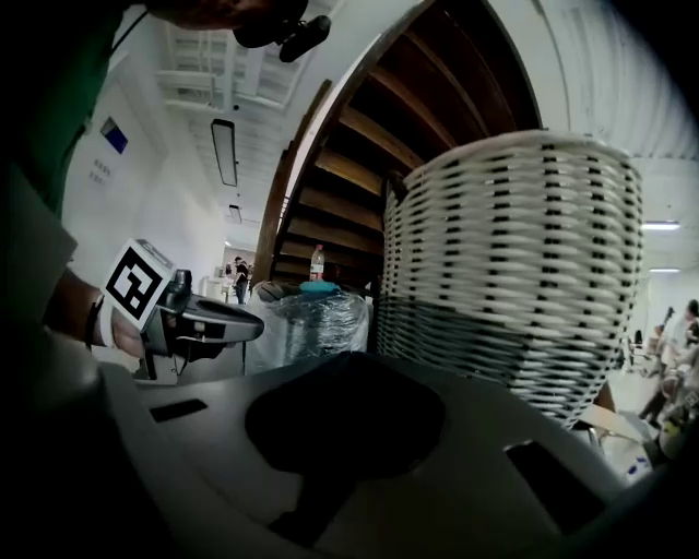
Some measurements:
(1) Is the point at (280, 150) nearer to the camera than the point at (365, 325), or the other way round?
A) the point at (280, 150)
B) the point at (365, 325)
Solution: B
(2) Along the viewing direction, how far away is the point at (458, 221)?
A) 21cm
B) 12cm
Solution: B
(3) How far does the camera sit from the point at (366, 175)?
A) 187cm
B) 105cm
Solution: B
(4) Find the depth of the point at (499, 284).
A) 9cm
B) 18cm
C) 35cm
Solution: A
